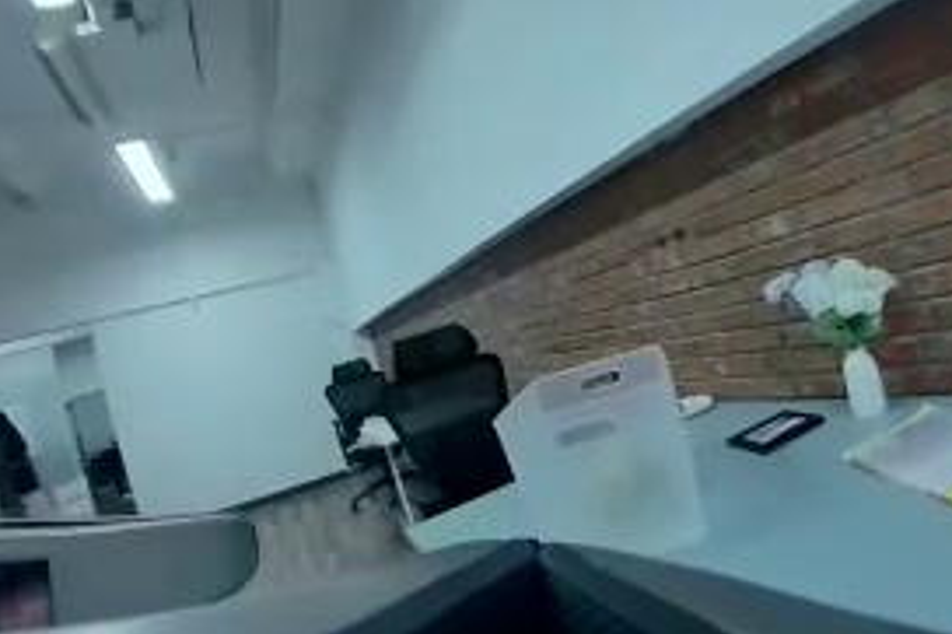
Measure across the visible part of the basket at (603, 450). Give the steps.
Actual size ≈ 22.6 cm
Edge pixels: (521, 487), (686, 441)
Apparent size = √((686 − 521)² + (487 − 441)²) = 171 px
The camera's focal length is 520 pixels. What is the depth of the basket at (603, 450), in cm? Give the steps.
Depth = focal length × actual size / apparent size = 520 × 22.6 / 171 = 68.7 cm
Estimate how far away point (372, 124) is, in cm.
292.4
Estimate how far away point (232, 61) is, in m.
2.88
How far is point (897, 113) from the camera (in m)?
0.78
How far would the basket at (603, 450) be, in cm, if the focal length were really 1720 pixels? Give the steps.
Depth = focal length × actual size / apparent size = 1720 × 22.6 / 171 = 227.3 cm
